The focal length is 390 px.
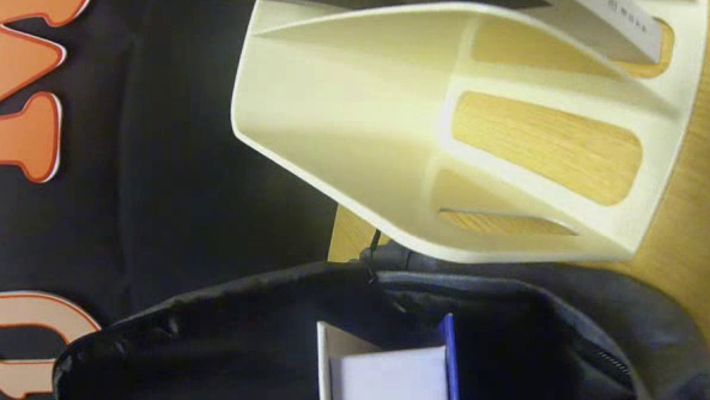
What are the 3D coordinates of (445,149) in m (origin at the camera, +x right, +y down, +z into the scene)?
(0.079, -0.053, 0.333)

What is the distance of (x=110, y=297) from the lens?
1.379 ft

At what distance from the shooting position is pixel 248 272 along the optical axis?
0.509 m

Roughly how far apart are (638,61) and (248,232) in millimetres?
475

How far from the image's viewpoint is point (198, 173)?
0.456 metres

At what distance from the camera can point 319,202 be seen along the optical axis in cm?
53.8

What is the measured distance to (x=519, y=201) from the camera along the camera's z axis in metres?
0.244

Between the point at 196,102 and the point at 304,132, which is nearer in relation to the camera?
the point at 304,132

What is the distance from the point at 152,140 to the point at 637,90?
475 millimetres

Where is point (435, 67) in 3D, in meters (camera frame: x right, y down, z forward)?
(0.068, -0.138, 0.321)

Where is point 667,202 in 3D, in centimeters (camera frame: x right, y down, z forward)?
(16.8, -0.9, 15.8)

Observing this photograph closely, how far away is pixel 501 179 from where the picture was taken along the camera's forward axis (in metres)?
0.277

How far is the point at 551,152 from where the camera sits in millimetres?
235

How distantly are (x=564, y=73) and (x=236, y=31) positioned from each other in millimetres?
389

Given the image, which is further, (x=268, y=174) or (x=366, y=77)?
(x=268, y=174)

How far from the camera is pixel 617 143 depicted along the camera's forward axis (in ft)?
0.614

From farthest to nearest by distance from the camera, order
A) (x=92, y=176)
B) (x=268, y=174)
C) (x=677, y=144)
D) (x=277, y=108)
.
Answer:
(x=268, y=174) > (x=92, y=176) > (x=277, y=108) > (x=677, y=144)

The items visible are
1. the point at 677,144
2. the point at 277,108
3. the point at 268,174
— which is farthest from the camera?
the point at 268,174

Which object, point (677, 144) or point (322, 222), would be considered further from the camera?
point (322, 222)

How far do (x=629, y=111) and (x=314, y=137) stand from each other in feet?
0.720

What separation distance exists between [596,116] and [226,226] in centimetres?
43.7

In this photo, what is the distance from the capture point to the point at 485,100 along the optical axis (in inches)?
11.63

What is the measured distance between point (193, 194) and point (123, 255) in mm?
128
